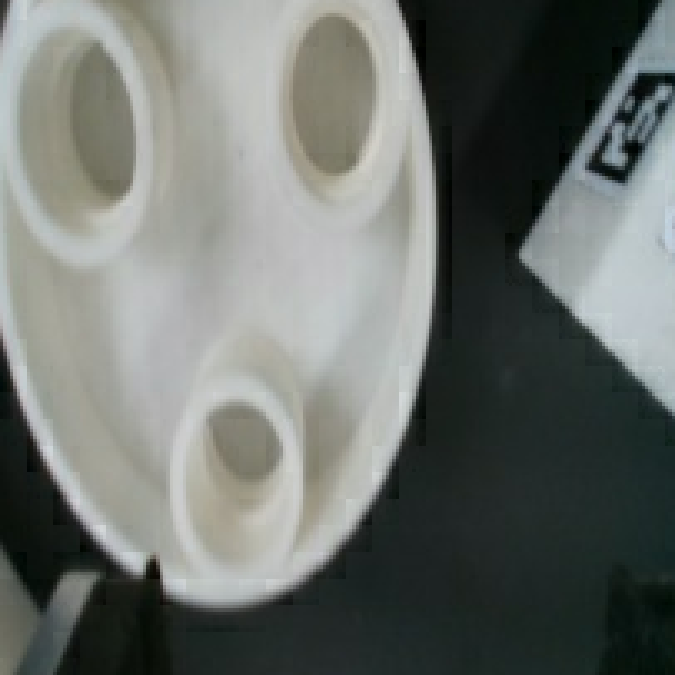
**Next: the spot at pixel (x=94, y=324) or the spot at pixel (x=324, y=224), which is closer to the camera?
A. the spot at pixel (x=324, y=224) B. the spot at pixel (x=94, y=324)**
A

**What is the distance between the camera and the spot at pixel (x=374, y=84)?
A. 5.6 in B. 3.7 in**
A

**From where the camera is, is the spot at pixel (x=573, y=633) the more distant one compared to the spot at pixel (x=114, y=606)?
A. No B. Yes**
B

**How far is the spot at pixel (x=374, y=84) to the spot at pixel (x=596, y=21)?
A. 2.5 in B. 1.5 in**
A

**which is nearer, the spot at pixel (x=596, y=21) or the spot at pixel (x=400, y=670)
A. the spot at pixel (x=596, y=21) B. the spot at pixel (x=400, y=670)**
A

**Report the point-to-point distance between the spot at pixel (x=94, y=324) and the spot at pixel (x=573, y=633).
A. 2.3 in B. 10.3 in C. 6.3 in D. 3.8 in**
C

**So how far is the spot at pixel (x=114, y=606) from the spot at pixel (x=400, y=670)?
A. 3.0 in B. 4.7 in**
B

